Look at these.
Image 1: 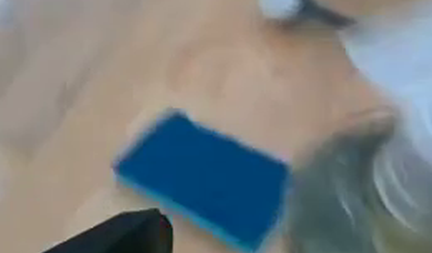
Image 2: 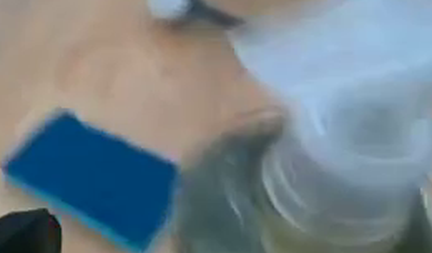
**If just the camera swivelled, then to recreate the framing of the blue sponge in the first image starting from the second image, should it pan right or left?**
left

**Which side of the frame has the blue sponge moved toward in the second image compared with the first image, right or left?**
left

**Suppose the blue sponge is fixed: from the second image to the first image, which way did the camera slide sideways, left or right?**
left

